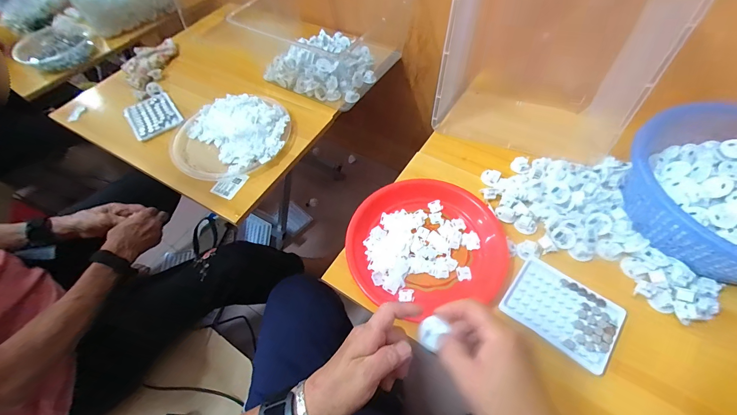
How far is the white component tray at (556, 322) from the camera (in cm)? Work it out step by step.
Endpoints: (512, 282), (614, 345)
Real span ≈ 15.8 cm
Span in the image = √((614 − 512)² + (345 − 282)²) = 120 px
Focal length ≈ 320 px
Distance from the camera = focal length × real span ÷ span in the image = 320 × 15.8 ÷ 120 = 42.1 cm
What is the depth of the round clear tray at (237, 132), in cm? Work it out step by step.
Endpoints: (176, 167), (285, 108)
Real span ≈ 25.2 cm
Span in the image = √((285 − 176)² + (167 − 108)²) = 124 px
Distance from the camera = focal length × real span ÷ span in the image = 320 × 25.2 ÷ 124 = 65.0 cm
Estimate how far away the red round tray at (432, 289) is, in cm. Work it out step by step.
Endpoints: (344, 250), (509, 250)
Real span ≈ 25.4 cm
Span in the image = 509 − 344 = 165 px
Distance from the camera = focal length × real span ÷ span in the image = 320 × 25.4 ÷ 165 = 49.3 cm
